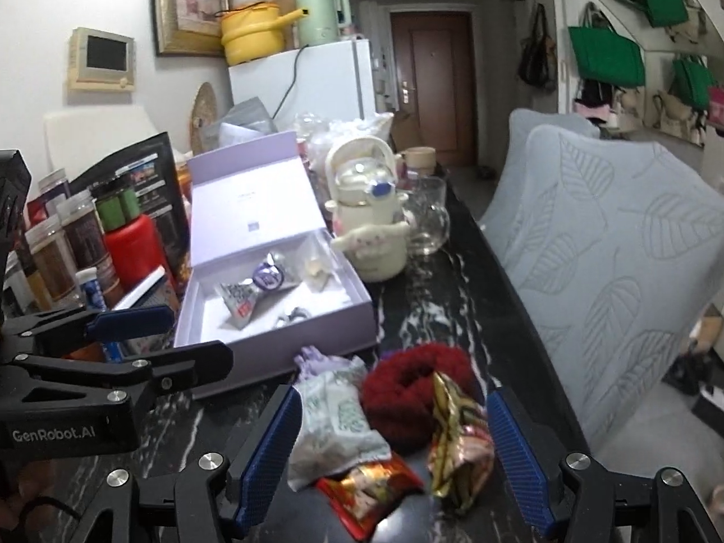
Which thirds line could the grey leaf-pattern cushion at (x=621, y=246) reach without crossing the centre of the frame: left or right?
right

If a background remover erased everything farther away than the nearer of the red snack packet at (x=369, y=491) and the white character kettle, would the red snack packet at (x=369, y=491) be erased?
no

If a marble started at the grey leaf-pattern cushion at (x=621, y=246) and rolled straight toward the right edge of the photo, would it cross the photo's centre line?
no

